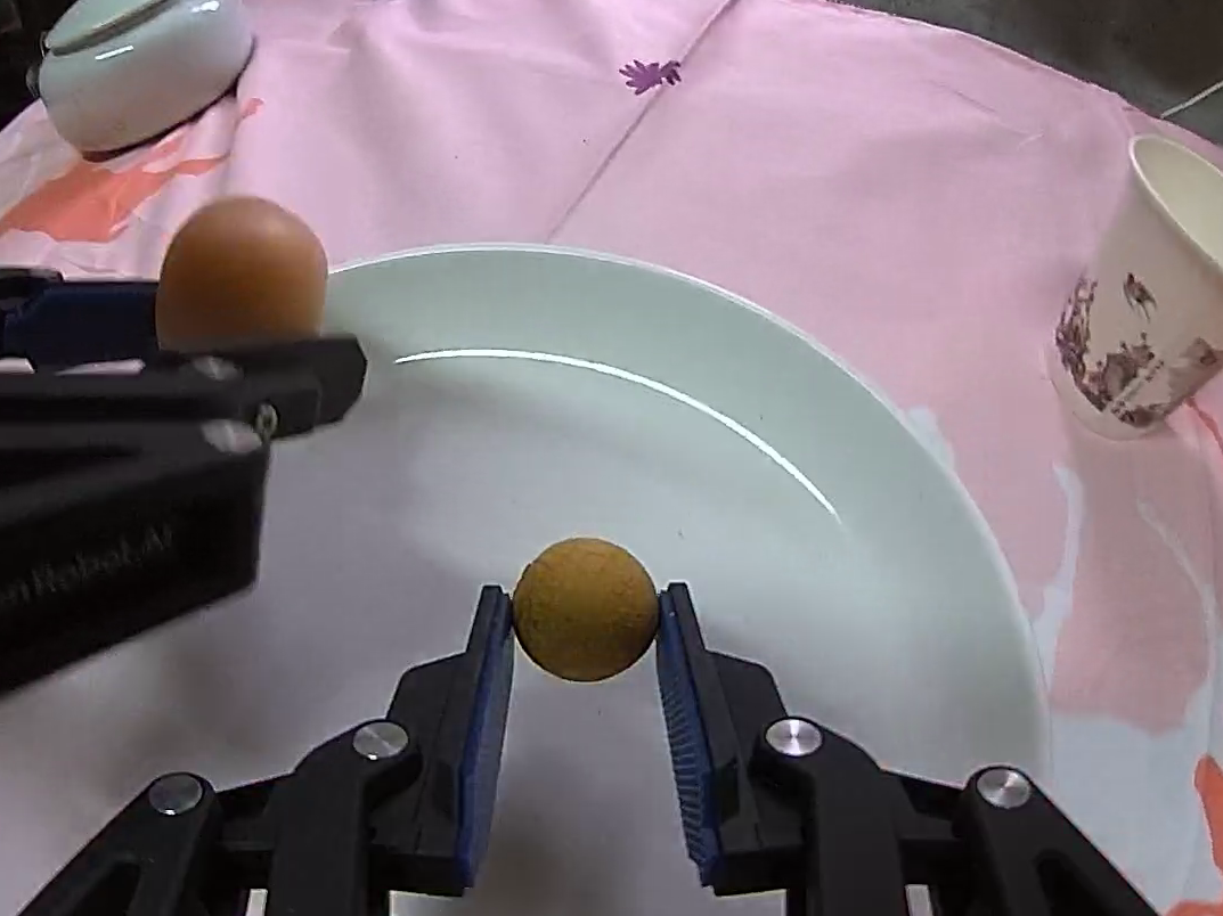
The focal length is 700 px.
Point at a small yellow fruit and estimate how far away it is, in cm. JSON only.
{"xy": [588, 613], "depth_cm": 10.6}
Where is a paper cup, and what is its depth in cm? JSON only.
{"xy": [1165, 274], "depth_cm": 13.9}
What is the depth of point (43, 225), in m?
0.28
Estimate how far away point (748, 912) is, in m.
0.12
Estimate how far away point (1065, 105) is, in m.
0.30
